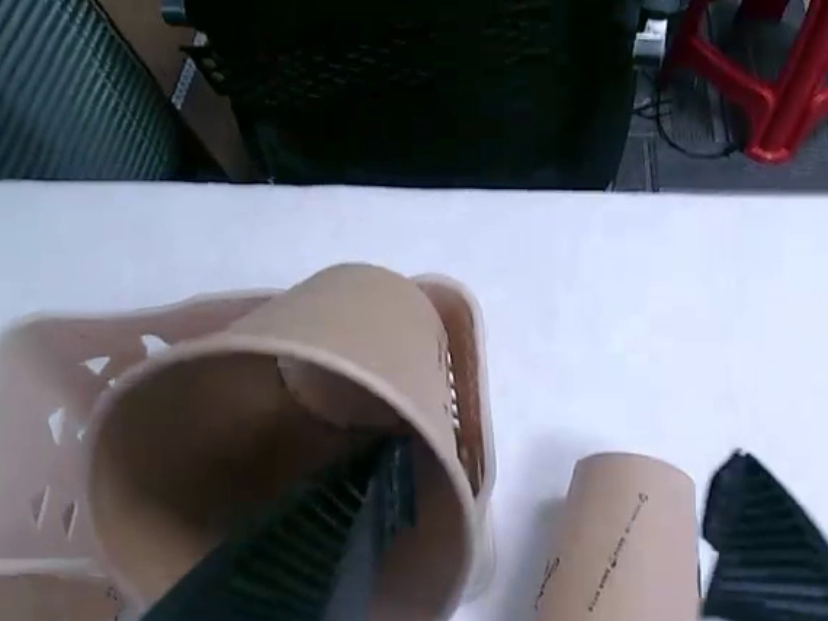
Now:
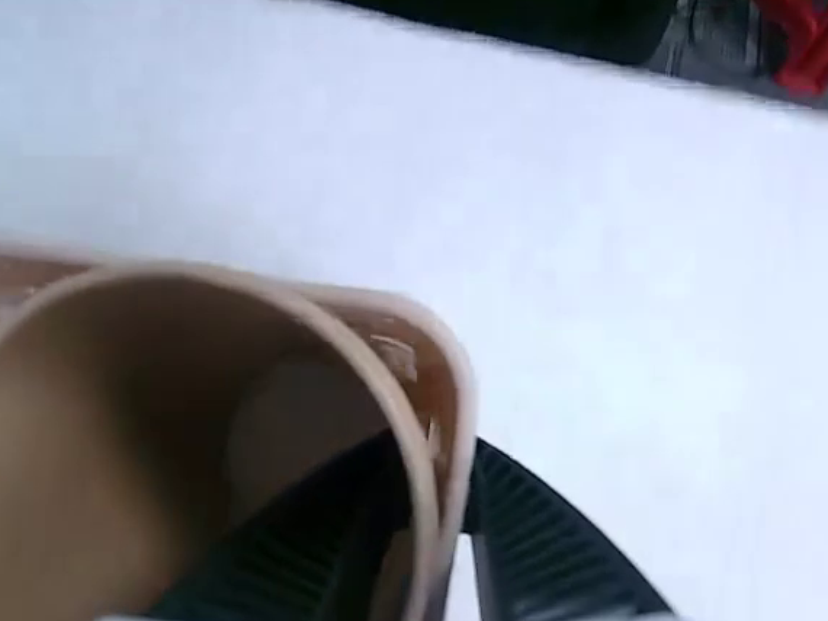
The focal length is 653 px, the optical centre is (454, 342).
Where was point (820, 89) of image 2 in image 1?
[790, 153]
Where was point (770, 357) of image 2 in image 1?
[737, 380]
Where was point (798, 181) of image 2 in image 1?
[731, 240]
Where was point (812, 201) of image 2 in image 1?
[746, 253]
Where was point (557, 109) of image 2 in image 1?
[528, 223]
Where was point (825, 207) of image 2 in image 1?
[758, 255]
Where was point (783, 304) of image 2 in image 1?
[739, 337]
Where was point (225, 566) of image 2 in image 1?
on the gripper
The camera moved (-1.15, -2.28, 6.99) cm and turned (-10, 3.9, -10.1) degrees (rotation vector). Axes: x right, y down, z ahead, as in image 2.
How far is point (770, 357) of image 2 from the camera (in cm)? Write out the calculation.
Same point in image 1: (737, 380)
Lens distortion: small
Without the rotation = (737, 380) rotated by (10, -3.9, 10.1) degrees = (685, 311)
Shift in x = 685 - 770 = -85 px
Pixels from centre = 685 - 454 = 231 px
Depth = (focal length * move right - pixels from centre * move ahead) / shift = (653 * (-1.15) - 231 * 6.99) / (-85) = (-750.95 - 1614.69) / (-85) = -2365.64 / (-85) = 27.8 cm
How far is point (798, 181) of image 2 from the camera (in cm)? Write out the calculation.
Same point in image 1: (731, 240)
Lens distortion: small
Without the rotation = (731, 240) rotated by (10, -3.9, 10.1) degrees = (713, 172)
Shift in x = 713 - 798 = -85 px
Pixels from centre = 713 - 454 = 259 px
Depth = (focal length * move right - pixels from centre * move ahead) / shift = (653 * (-1.15) - 259 * 6.99) / (-85) = (-750.95 - 1810.41) / (-85) = -2561.36 / (-85) = 30.1 cm
